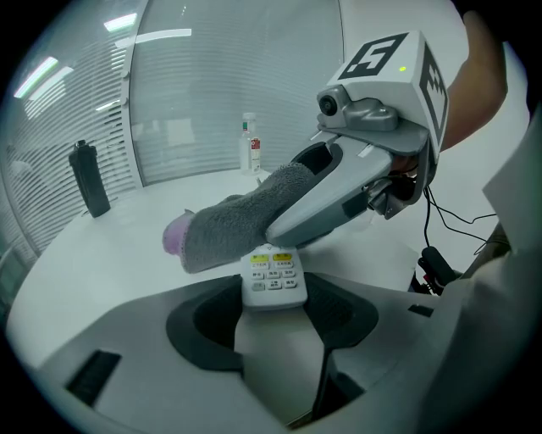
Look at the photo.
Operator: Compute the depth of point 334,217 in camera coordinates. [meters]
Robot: 0.096 m
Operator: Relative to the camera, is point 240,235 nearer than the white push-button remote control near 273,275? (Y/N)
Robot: N
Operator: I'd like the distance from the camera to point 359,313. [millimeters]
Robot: 33 mm
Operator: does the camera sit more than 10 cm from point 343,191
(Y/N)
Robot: N
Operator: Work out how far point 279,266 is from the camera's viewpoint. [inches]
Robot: 2.9 in
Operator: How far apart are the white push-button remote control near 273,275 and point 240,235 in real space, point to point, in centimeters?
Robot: 5.5 cm
